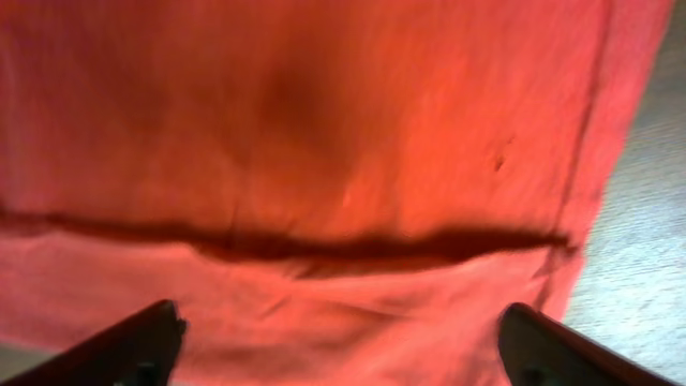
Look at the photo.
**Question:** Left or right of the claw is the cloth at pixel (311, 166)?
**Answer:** Left.

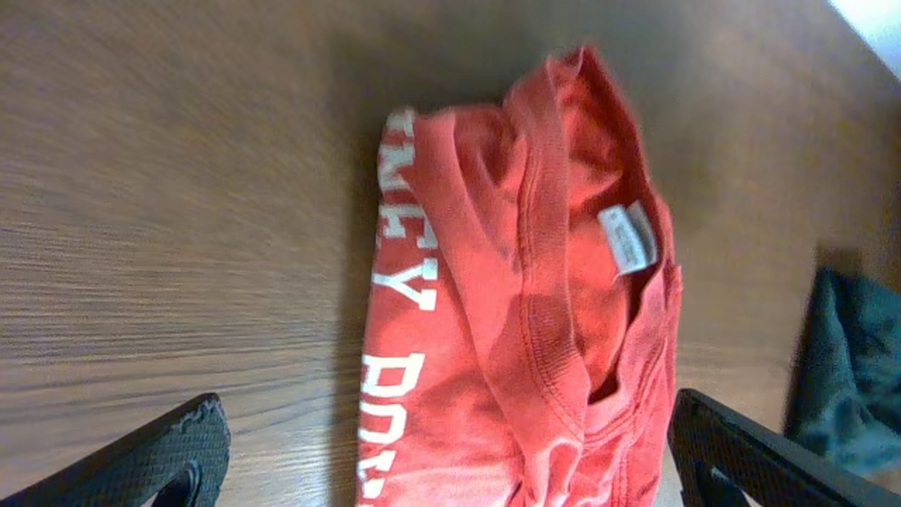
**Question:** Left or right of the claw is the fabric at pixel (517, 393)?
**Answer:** Right.

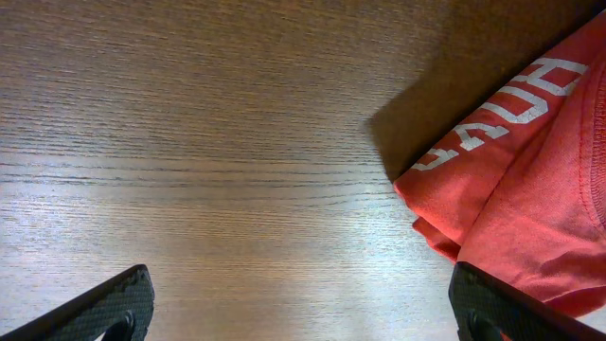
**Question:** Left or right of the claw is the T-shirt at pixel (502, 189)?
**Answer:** Right.

